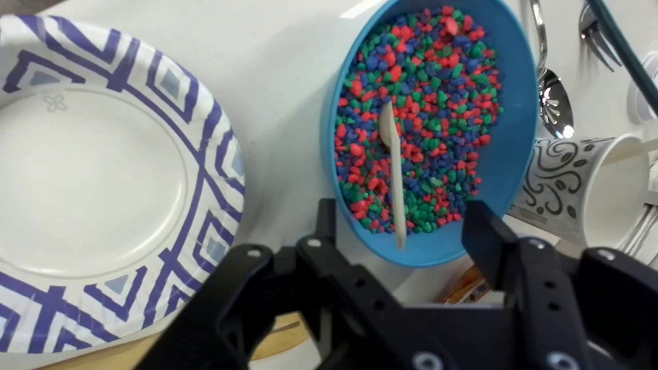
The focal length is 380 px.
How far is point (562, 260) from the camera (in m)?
0.121
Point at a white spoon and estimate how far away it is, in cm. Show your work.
Location: (397, 180)
Endpoints: (384, 103), (405, 239)
Size in the image = √((405 - 384)² + (239 - 103)²) = 138 px
True size ≈ 9.0 cm
Depth = focal length · true size / size in the image = 380 · 9.0 / 138 = 24.8 cm
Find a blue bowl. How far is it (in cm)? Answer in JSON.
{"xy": [514, 113], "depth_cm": 27.9}
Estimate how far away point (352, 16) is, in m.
0.253
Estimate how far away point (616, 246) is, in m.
0.278
